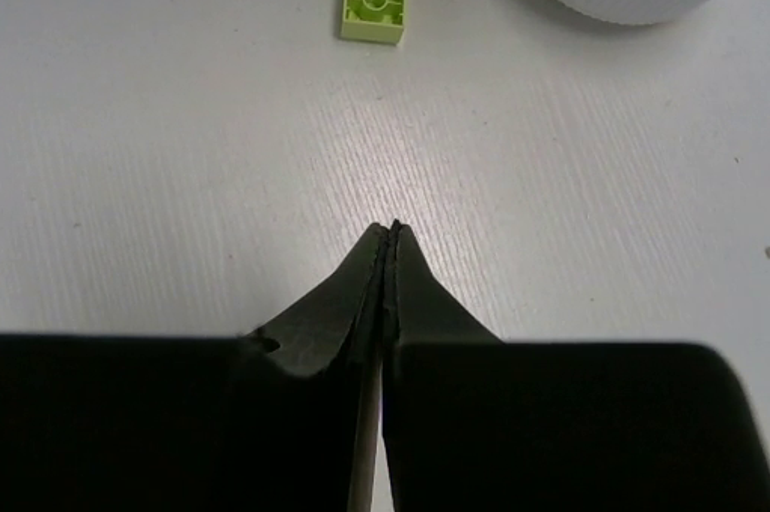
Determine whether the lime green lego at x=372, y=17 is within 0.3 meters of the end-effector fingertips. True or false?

True

